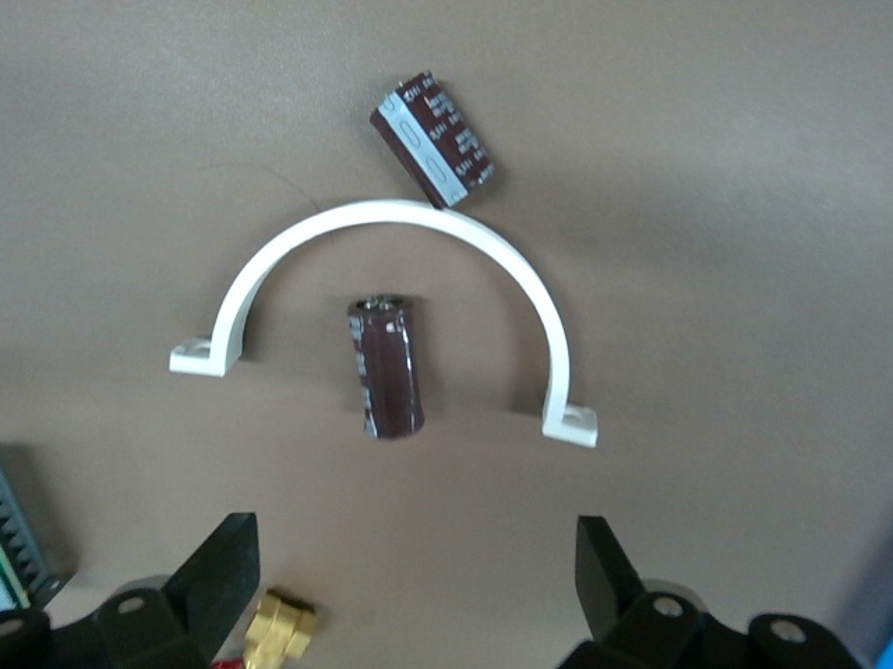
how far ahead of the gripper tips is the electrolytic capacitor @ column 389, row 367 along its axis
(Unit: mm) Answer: about 78 mm
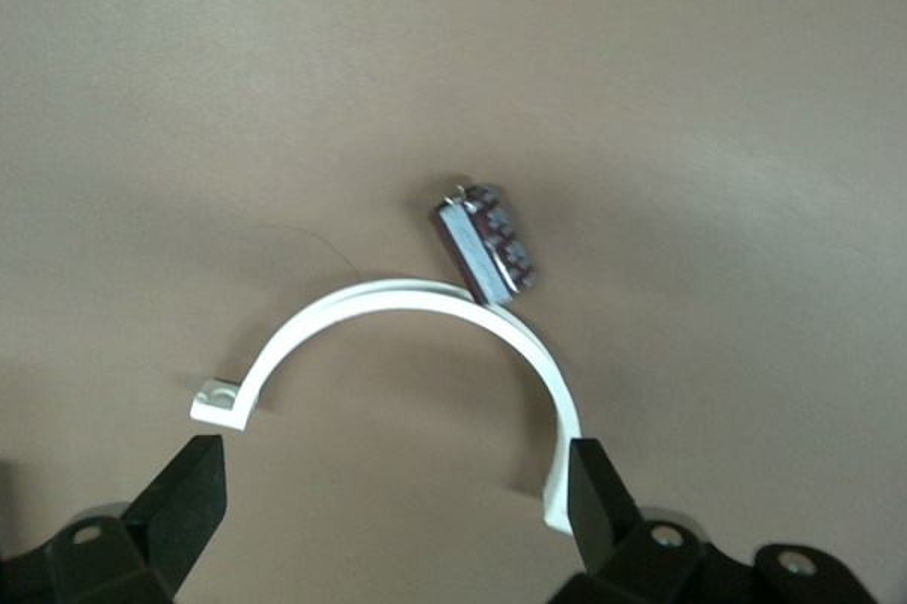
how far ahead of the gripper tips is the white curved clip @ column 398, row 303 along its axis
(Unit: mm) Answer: about 90 mm
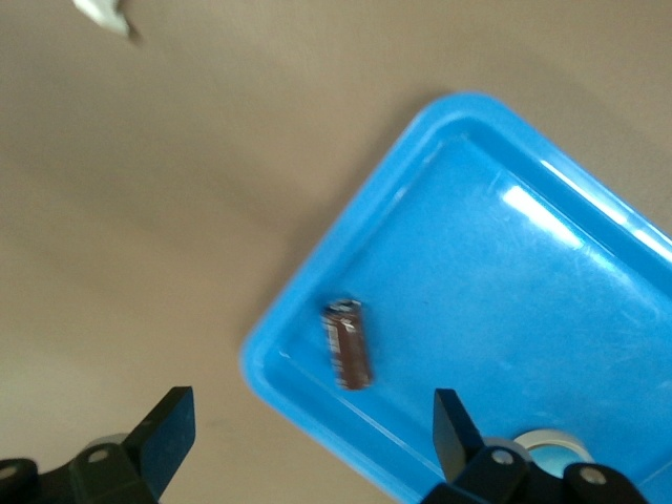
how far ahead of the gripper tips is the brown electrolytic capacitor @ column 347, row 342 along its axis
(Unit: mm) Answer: about 117 mm
